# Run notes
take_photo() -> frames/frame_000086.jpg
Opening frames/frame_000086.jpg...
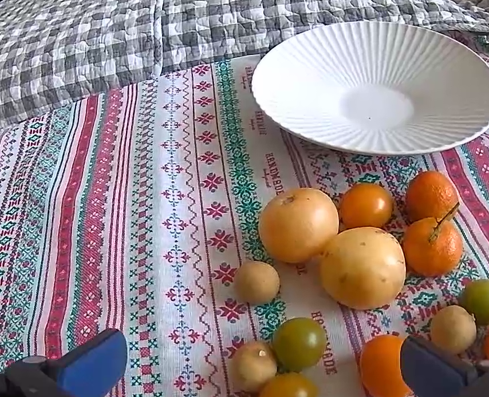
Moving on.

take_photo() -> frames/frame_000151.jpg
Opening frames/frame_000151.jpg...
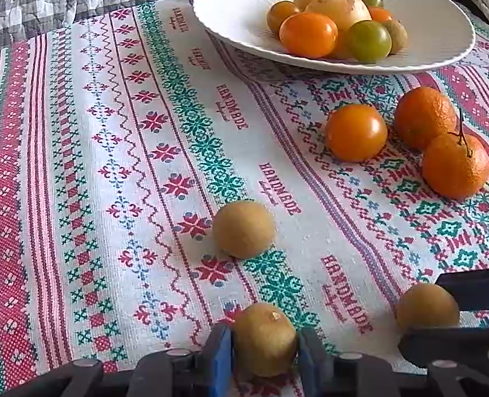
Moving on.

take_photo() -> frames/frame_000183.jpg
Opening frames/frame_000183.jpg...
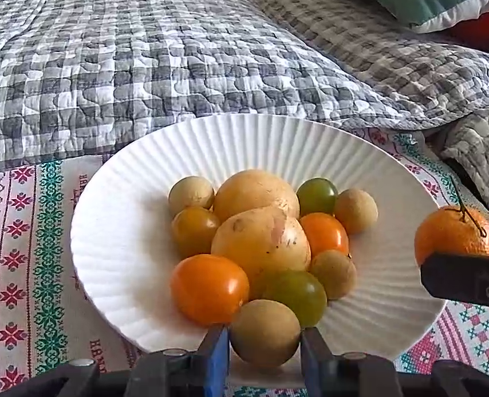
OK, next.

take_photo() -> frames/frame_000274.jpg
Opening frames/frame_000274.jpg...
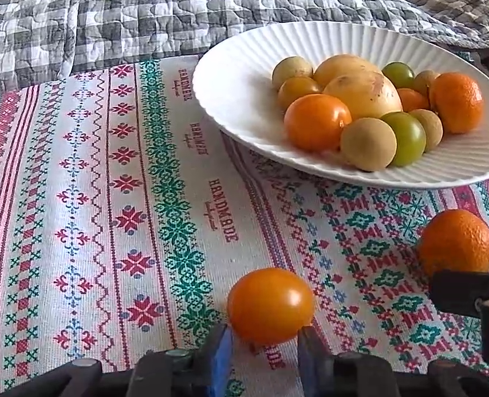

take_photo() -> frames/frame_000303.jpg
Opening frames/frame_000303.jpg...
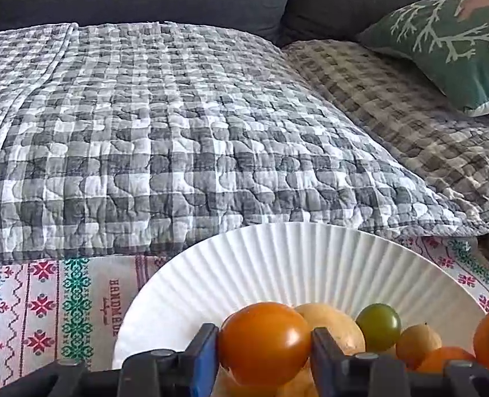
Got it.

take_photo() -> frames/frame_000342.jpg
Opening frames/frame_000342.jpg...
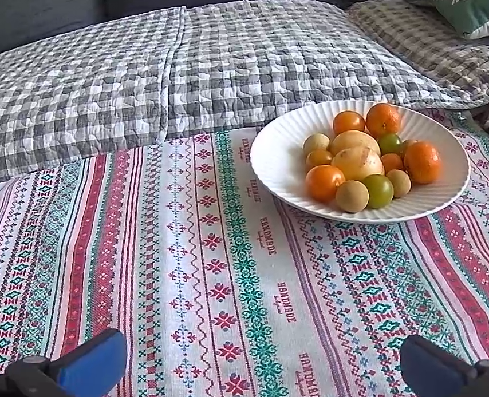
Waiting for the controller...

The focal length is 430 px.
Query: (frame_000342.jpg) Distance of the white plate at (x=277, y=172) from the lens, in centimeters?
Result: From the lens, the white plate at (x=277, y=172) is about 40.6 cm away.
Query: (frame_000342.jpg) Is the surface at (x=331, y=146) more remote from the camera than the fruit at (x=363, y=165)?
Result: Yes
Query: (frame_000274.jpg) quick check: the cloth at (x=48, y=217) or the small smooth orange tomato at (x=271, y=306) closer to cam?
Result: Of the cloth at (x=48, y=217) and the small smooth orange tomato at (x=271, y=306), the lower depth value goes to the small smooth orange tomato.
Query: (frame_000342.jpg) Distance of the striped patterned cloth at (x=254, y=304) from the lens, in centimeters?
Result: Measured from the camera, the striped patterned cloth at (x=254, y=304) is 32.0 cm away.
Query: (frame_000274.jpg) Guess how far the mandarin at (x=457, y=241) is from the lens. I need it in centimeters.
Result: The scene depth at the mandarin at (x=457, y=241) is 17.4 cm.
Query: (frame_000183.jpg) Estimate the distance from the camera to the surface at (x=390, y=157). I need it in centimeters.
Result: From where the picture was taken, the surface at (x=390, y=157) is about 28.1 cm away.
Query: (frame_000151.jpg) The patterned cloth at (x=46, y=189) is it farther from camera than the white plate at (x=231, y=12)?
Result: No
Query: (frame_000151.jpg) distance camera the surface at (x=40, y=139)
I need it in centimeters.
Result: The range from the camera to the surface at (x=40, y=139) is 25.1 cm.
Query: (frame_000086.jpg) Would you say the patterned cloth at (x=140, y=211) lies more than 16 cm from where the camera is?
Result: Yes
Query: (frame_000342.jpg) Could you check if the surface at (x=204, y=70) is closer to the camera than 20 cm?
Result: No
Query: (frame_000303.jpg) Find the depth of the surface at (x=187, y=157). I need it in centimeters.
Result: The estimated depth of the surface at (x=187, y=157) from the camera is 30.9 cm.
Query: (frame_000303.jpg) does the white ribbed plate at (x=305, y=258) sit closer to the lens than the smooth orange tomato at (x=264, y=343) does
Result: No
